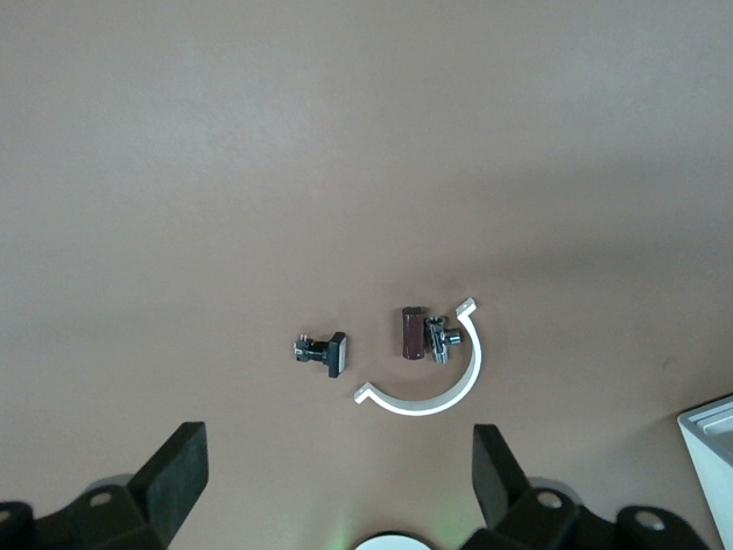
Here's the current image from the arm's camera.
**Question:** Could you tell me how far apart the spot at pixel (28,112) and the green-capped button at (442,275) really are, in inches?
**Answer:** can't see any green-capped button

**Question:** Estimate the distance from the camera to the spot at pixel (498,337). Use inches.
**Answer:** 22.7 inches

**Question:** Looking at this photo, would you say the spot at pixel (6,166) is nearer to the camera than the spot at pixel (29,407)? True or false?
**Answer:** true

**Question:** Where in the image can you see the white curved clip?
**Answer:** (449,399)

